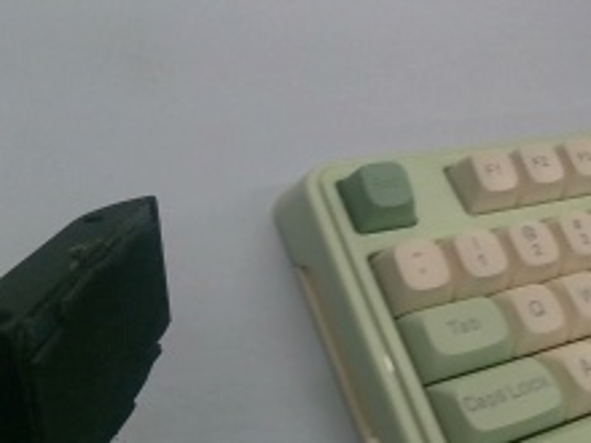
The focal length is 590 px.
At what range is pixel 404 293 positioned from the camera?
14.8cm

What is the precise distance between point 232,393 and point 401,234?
64mm

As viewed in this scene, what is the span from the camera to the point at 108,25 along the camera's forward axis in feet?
0.859

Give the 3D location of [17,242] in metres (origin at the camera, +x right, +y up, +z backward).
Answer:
(-0.082, -0.006, -0.183)

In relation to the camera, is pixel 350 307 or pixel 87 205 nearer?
pixel 350 307

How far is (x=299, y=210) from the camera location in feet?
0.592

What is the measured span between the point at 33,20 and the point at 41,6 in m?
0.011

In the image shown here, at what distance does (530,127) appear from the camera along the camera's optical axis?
258 millimetres

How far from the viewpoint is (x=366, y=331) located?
0.148 meters

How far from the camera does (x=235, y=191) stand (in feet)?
0.684

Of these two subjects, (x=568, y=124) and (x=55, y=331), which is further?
(x=568, y=124)

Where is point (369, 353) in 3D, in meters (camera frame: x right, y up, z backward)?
(0.019, -0.033, -0.145)

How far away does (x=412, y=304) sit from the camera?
5.84 inches

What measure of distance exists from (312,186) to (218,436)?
0.240 ft

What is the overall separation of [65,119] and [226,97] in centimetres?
6.0

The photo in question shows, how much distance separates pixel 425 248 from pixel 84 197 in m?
0.113

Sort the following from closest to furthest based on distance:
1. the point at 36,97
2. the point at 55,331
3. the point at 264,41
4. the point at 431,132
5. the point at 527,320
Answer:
the point at 55,331 < the point at 527,320 < the point at 36,97 < the point at 431,132 < the point at 264,41

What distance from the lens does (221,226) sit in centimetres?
19.8

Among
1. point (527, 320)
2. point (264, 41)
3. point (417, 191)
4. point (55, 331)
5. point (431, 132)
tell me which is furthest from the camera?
point (264, 41)

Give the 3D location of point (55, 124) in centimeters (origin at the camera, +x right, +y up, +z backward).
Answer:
(-8.5, 3.5, -21.8)

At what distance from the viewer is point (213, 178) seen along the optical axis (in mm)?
211

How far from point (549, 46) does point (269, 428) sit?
26.1 cm

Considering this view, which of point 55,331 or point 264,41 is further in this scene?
point 264,41
